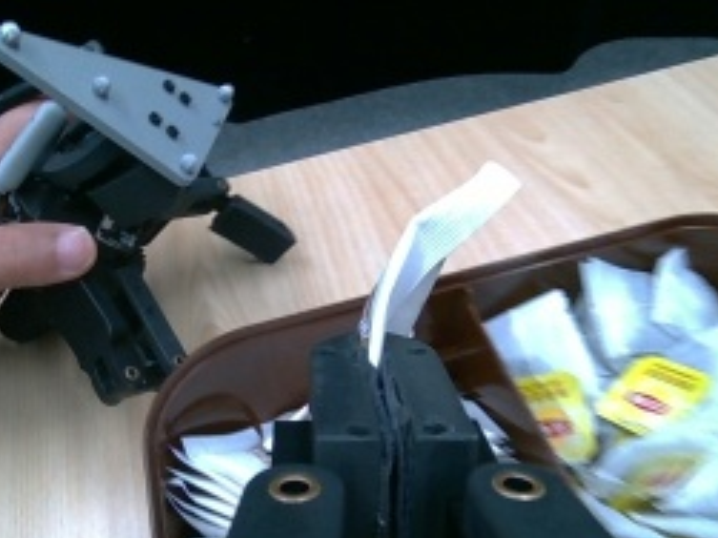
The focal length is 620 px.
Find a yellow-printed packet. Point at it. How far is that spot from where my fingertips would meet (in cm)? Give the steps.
Where the fingertips would meet: at (362, 376), depth: about 11.2 cm
Yellow-printed packet: at (656, 390), depth: about 21.3 cm
Forward = object depth - fingertip depth = 21.3 - 11.2 = 10.1 cm
Right of the fingertips: about 10.9 cm
Down from the fingertips: about 1.1 cm
Total distance = sqrt(forward^2 + right^2 + down^2) = sqrt(10.1^2 + 10.9^2 + 1.1^2) = 14.9 cm
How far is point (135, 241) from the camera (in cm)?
25.3
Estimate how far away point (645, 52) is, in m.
1.371
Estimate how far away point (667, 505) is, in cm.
19.4
